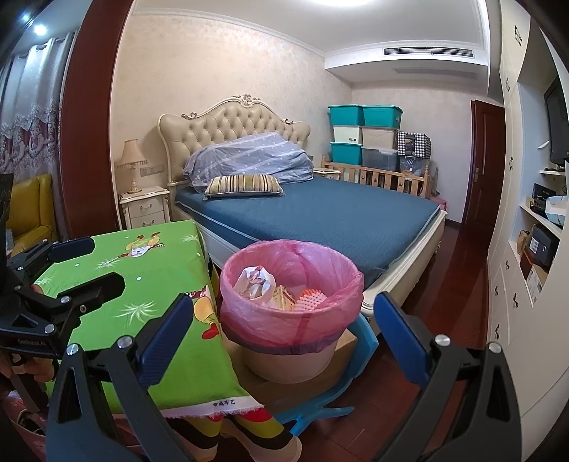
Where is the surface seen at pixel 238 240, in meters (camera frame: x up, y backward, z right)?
(-0.035, -1.169, -0.245)

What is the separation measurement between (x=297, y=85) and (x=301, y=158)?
4.996ft

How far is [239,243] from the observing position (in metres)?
1.163

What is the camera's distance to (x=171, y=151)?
1855 millimetres

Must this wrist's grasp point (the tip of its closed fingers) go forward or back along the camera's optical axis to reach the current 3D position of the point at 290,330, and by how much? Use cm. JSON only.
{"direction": "forward", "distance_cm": 14.5}

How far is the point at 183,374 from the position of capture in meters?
0.194

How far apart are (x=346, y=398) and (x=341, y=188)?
5.451 ft

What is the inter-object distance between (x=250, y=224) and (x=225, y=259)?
0.376 m

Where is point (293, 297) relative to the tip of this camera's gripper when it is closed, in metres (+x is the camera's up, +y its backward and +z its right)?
(-0.097, -0.324, 0.020)

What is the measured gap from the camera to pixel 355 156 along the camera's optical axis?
3117 millimetres

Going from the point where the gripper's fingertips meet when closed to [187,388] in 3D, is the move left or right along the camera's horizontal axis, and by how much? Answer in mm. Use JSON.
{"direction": "left", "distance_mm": 105}

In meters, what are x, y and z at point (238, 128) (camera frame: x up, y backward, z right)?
(1.202, -2.243, -0.510)

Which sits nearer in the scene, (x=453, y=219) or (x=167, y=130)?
(x=167, y=130)

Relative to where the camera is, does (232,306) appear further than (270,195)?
No

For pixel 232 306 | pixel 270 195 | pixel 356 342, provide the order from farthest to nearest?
pixel 270 195, pixel 356 342, pixel 232 306

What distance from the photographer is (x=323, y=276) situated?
0.457 meters

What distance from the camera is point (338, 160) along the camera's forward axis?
11.157 feet

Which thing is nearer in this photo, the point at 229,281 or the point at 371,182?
the point at 229,281

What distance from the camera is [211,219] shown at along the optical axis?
1.382m

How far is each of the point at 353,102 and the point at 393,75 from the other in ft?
3.693

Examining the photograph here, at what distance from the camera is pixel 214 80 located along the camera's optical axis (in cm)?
195.5

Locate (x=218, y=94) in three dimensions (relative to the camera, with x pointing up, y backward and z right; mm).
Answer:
(1591, -2047, -743)

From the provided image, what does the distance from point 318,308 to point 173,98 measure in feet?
7.909

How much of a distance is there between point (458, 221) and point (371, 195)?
8.130 feet

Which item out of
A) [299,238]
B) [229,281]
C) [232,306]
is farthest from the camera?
[299,238]

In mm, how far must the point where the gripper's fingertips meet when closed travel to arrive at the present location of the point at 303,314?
155

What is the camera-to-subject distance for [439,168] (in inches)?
113.00
